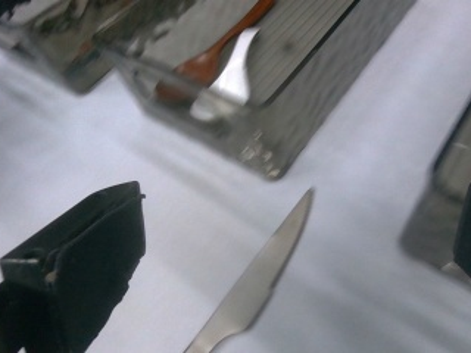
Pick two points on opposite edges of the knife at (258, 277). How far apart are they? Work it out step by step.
Physical size ≈ 2.0 cm
Opposite edges: (246, 268), (273, 288)
Size in pixels = √((273 - 246)² + (288 - 268)²) = 34 px
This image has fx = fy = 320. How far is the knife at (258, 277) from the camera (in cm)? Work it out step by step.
Distance = focal length × physical size / size in pixels = 320 × 2.0 / 34 = 18.8 cm
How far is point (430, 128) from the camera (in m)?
0.231
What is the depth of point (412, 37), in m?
0.284
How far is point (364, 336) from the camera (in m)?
0.168
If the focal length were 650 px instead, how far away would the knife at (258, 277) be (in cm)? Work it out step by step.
Distance = focal length × physical size / size in pixels = 650 × 2.0 / 34 = 38.2 cm
